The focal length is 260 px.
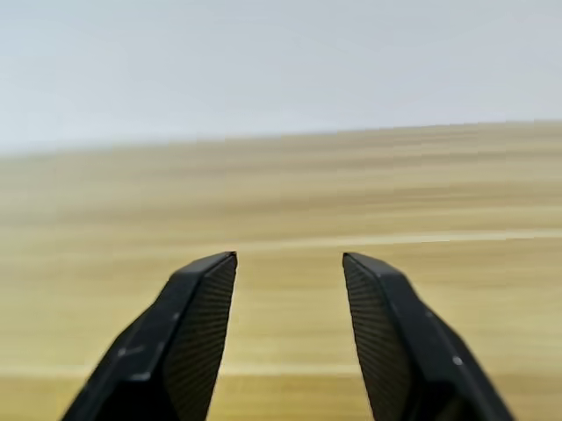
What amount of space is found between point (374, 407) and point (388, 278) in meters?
0.034

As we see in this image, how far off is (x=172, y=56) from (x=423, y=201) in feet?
1.407

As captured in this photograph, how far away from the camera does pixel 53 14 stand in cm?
40.3

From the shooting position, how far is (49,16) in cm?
40.4

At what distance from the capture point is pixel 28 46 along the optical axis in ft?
1.406

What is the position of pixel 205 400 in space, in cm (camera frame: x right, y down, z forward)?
(-2.2, 4.7, 7.1)

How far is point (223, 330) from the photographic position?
0.279 ft

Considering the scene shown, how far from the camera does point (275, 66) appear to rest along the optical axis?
1.378 ft

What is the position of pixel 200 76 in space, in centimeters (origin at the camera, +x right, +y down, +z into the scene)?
(-14.1, -24.3, 43.4)

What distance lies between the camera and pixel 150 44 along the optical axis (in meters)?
0.413

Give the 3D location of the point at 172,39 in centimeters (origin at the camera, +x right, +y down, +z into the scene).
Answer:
(-17.5, -28.6, 40.7)

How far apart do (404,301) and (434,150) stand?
417mm

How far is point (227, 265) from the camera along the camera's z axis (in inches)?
3.42

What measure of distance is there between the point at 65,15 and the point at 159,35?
0.503ft

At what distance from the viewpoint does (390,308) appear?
6.3cm

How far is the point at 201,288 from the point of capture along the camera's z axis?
0.226 feet
